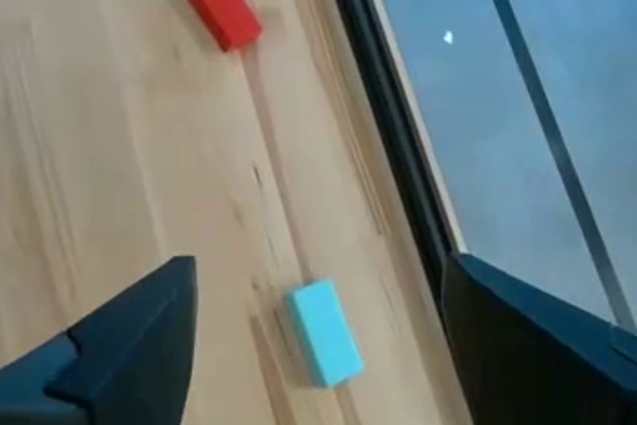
grip width for the small light blue block (m) = 0.031
the small light blue block overall length (m) = 0.060
the small light blue block camera range (m) = 0.368
